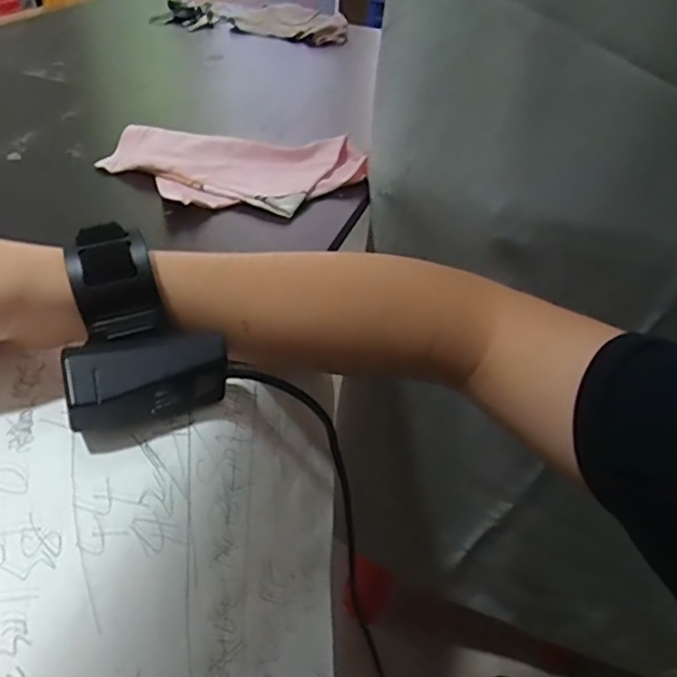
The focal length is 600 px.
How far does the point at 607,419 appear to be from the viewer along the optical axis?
29.6cm

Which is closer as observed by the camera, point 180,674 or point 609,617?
point 180,674

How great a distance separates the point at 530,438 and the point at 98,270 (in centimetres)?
23.2

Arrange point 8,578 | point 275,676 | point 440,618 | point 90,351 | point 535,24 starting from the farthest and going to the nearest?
point 440,618, point 535,24, point 275,676, point 90,351, point 8,578

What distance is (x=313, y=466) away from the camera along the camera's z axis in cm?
35.4

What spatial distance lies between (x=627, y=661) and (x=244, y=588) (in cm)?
73.4

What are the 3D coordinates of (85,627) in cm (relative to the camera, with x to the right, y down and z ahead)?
(-8.8, 10.1, 21.0)

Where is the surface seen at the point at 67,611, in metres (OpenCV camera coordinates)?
(-0.094, 0.095, 0.210)

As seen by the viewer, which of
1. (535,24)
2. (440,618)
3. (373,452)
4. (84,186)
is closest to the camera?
(535,24)

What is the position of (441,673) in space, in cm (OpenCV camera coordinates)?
(15.3, 49.9, 89.9)

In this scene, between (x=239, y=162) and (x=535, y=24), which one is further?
(x=239, y=162)

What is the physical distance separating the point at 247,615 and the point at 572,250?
0.327m

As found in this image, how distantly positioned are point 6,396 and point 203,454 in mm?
99

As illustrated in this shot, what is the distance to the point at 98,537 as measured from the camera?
0.759ft

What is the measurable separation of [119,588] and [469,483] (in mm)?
482

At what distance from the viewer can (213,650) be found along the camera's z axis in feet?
0.824

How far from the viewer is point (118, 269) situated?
10.62 inches

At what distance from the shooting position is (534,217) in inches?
16.70

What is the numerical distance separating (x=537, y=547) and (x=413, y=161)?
17.79 inches

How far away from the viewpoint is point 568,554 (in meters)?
0.651

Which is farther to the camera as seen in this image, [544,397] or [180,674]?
[544,397]

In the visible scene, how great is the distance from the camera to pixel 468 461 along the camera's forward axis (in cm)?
62.6

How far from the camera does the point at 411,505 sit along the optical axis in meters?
0.706
